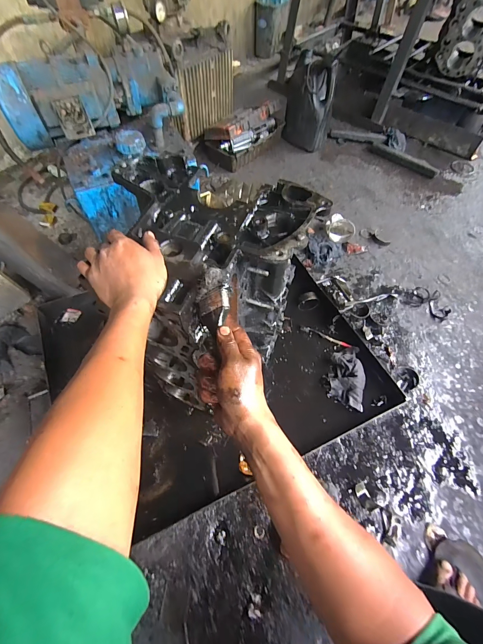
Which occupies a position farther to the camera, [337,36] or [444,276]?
[337,36]

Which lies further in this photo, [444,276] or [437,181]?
[437,181]

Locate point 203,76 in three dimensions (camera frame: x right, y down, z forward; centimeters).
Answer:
(-15.9, -103.4, 126.9)

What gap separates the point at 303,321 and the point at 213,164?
0.907 meters

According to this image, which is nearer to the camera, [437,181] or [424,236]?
[424,236]

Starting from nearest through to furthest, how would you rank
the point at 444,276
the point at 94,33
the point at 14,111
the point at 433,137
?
the point at 14,111
the point at 444,276
the point at 94,33
the point at 433,137

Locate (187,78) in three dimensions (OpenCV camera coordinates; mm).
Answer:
(-219, -981, 1213)

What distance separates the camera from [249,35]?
1.950 metres

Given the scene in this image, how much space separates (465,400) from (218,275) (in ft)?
2.755

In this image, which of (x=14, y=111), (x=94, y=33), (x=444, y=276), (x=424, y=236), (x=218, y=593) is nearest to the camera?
(x=218, y=593)

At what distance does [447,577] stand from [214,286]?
0.746 metres

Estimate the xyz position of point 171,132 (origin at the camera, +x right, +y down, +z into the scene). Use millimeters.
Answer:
(-218, -591, 940)

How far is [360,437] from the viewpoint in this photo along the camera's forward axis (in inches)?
30.44

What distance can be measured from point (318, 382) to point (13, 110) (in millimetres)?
1056

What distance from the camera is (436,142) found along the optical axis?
5.042ft

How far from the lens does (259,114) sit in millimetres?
1350

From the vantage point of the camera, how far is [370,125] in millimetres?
1599

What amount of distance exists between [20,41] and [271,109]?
3.314 feet

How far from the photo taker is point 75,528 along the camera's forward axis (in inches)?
6.25

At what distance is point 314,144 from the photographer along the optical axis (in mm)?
1465

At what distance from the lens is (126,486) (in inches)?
7.77

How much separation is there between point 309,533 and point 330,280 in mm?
829

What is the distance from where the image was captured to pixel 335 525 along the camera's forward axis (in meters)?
0.283
